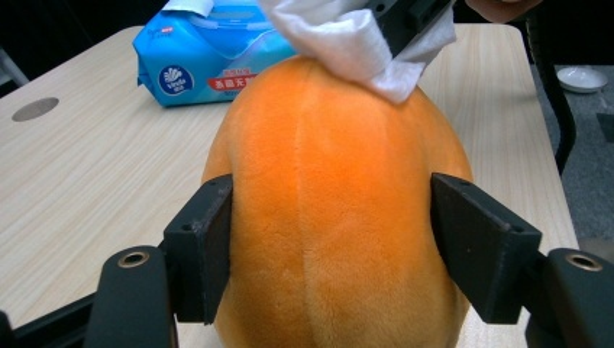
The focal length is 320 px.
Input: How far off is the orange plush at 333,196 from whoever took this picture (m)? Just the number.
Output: 0.074
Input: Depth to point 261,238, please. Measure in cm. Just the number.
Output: 7.6
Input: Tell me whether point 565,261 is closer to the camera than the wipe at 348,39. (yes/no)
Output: Yes.
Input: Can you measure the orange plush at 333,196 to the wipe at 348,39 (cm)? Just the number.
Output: 4.9
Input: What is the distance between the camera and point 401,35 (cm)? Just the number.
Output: 10.6
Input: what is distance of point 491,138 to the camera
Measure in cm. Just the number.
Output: 23.1
